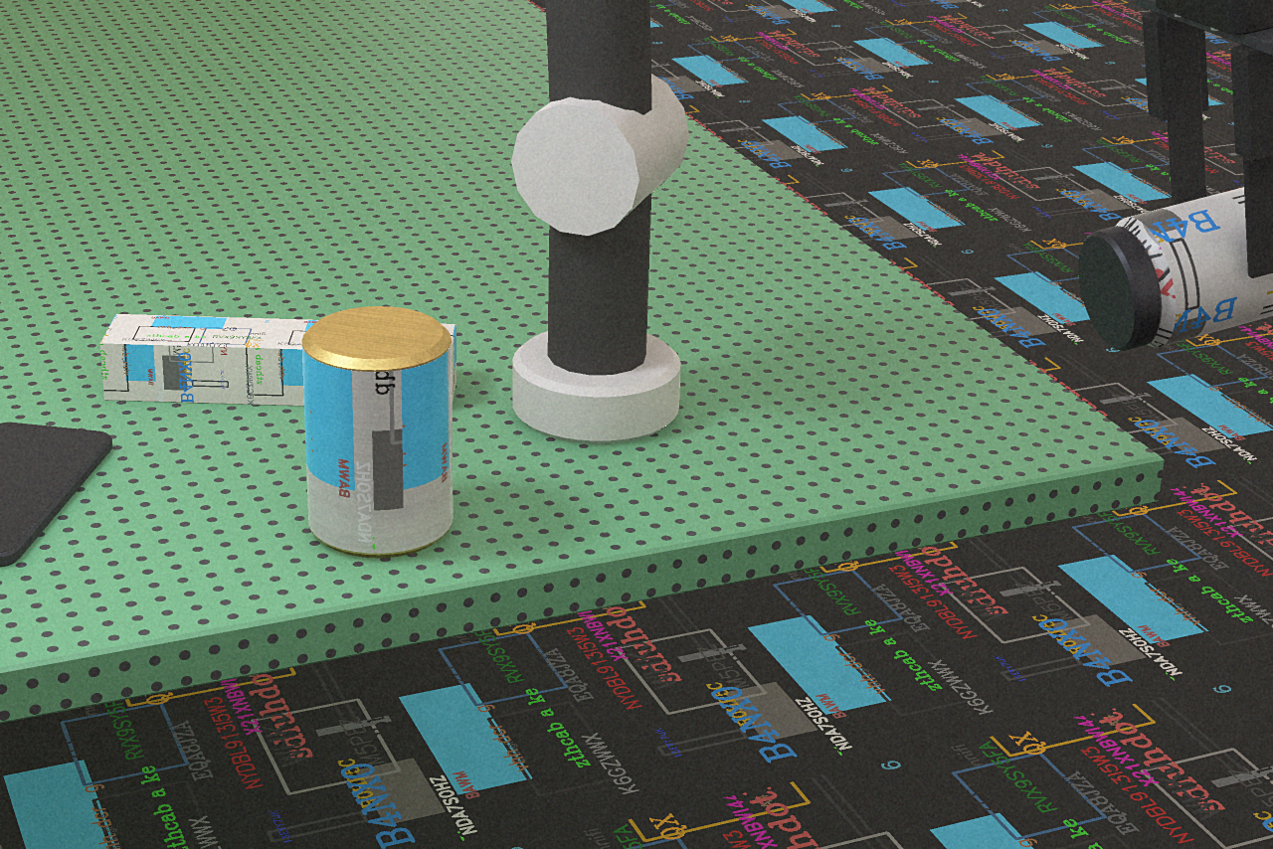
What's the camera depth reading for the can at (378, 430)?
Answer:
111.8 centimeters.
From where this photo was taken, how far away is the jar at (1173, 274)?
Answer:
110.6 centimeters.
Distance of the spot at pixel (317, 450) from the lens?
Answer:
113.6 centimeters.
please estimate depth for the spot at pixel (283, 329)
Answer:
131.7 centimeters.
